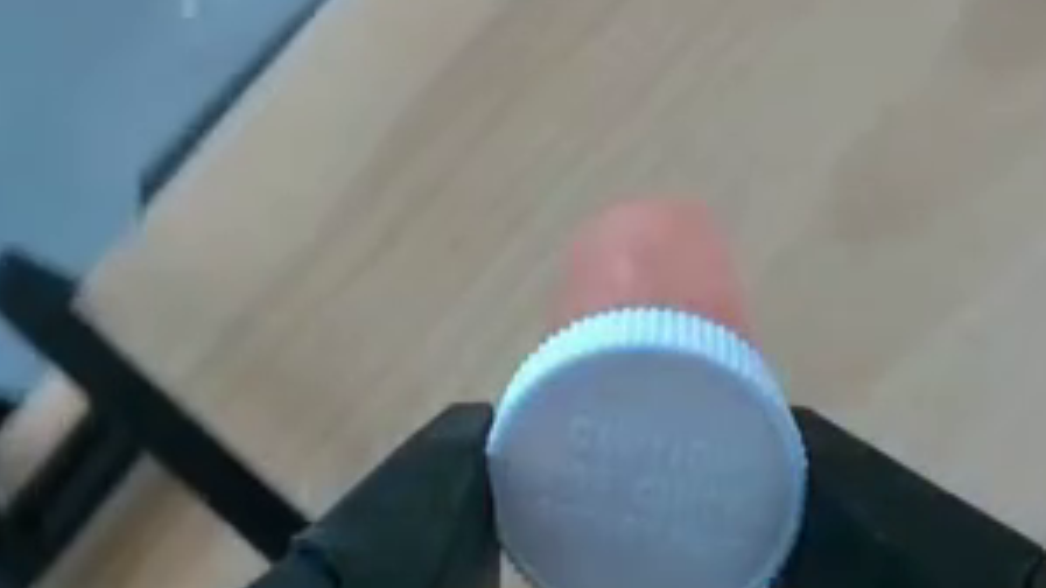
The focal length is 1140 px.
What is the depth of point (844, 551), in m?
0.084
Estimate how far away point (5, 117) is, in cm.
137.6
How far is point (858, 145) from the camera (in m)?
0.250
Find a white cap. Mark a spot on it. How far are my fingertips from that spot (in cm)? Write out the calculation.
Where the fingertips would meet: pixel (650, 463), depth: about 11.0 cm
White cap: pixel (645, 449), depth: about 9.2 cm
Ahead = object depth - fingertip depth = 9.2 - 11.0 = -1.8 cm
Right of the fingertips: about -0.2 cm
Down from the fingertips: about -0.4 cm
Straight-line distance = sqrt(ahead^2 + right^2 + down^2) = sqrt((-1.8)^2 + (-0.2)^2 + (-0.4)^2) = 1.9 cm
